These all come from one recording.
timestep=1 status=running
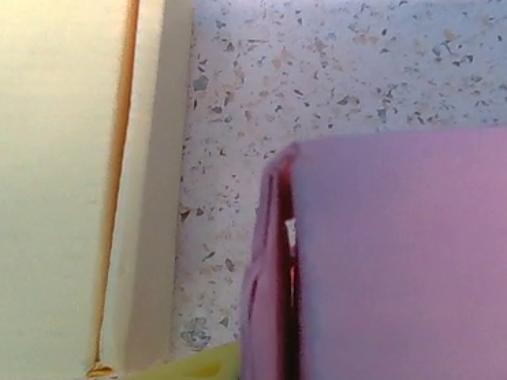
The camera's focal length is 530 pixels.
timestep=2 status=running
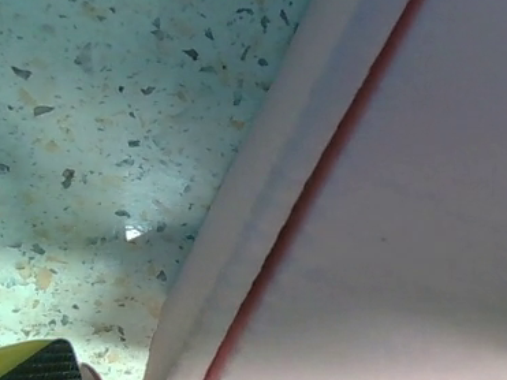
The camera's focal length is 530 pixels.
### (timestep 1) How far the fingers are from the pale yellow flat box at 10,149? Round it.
About 8cm.

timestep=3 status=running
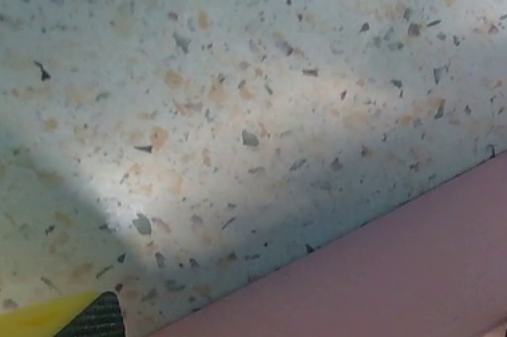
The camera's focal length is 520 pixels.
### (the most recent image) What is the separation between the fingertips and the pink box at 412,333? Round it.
About 2cm.

